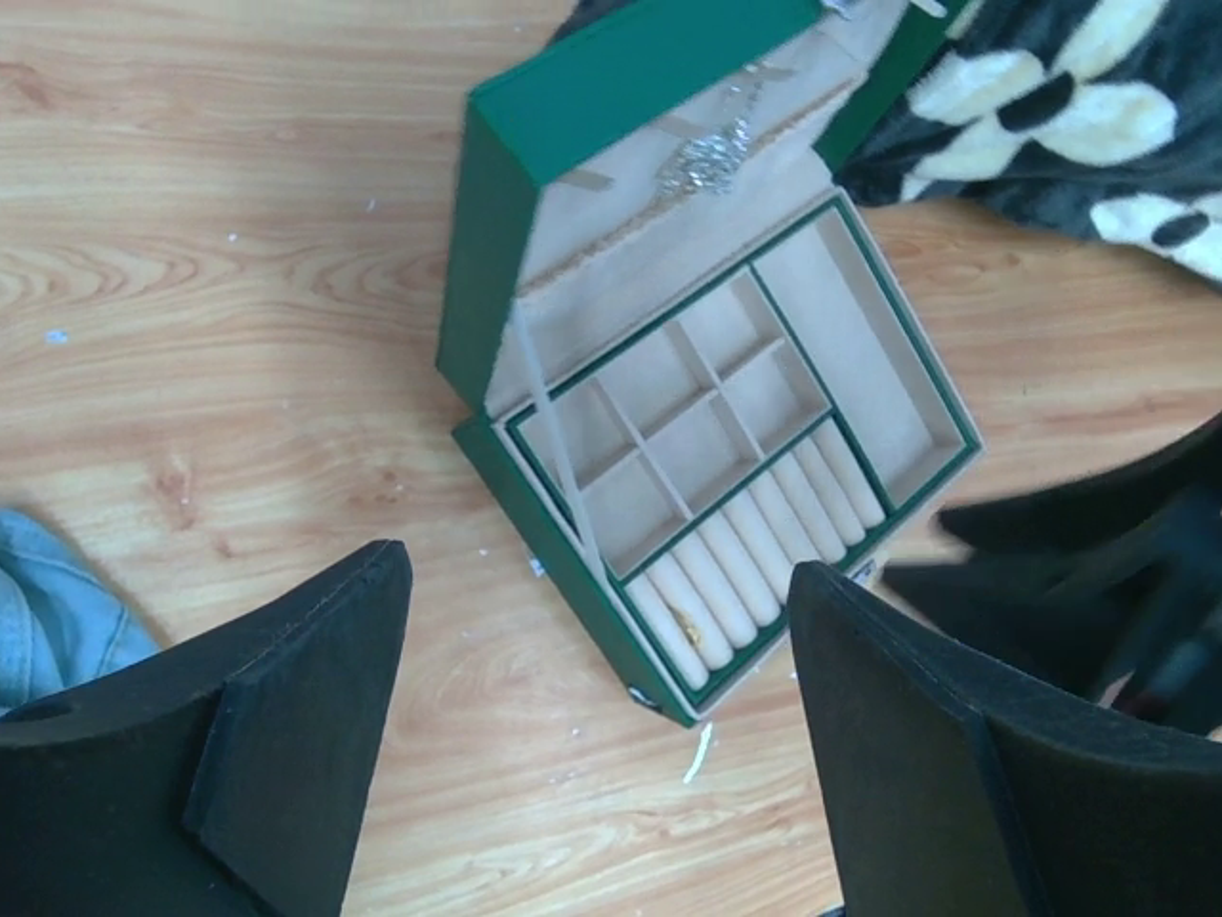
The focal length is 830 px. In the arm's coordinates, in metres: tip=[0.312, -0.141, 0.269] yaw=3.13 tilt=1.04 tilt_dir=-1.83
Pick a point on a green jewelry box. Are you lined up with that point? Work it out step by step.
Green jewelry box: pixel (718, 428)
Going straight down, the gripper lands at: (395, 561)
Offset right in the image ≈ 0.146 m
Offset up in the image ≈ 0.068 m
Image right, in the arm's axes = (cos(yaw), sin(yaw)) = (cos(3.13), sin(3.13)) = (-1.000, 0.012)
Image up, in the arm's axes = (-sin(yaw), cos(yaw)) = (-0.012, -1.000)
Move = offset right × image right + offset up × image up = 0.146 × (-1.000, 0.012) + 0.068 × (-0.012, -1.000) = (-0.147, -0.066) m
Target = tip + move = (0.312, -0.141) + (-0.147, -0.066) = (0.165, -0.207) m
Length of the move = √((-0.147)² + (-0.066)²) = 0.161 m
Lined up (within 0.02 m)? 0.161 ≥ 0.02, so no
